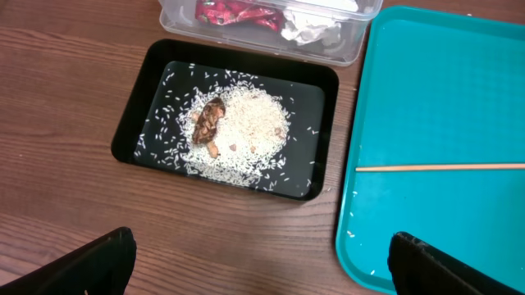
Operator: What's the lateral misalignment of the small brown food scrap @ <214, 111> relative to the jaws? Answer in cm. Leave out the unit. Count right as positive.
Robot: -6.7
Operator: how much distance between gripper fingers and the chopstick
Answer in cm. Leave out the unit.
Robot: 39.6
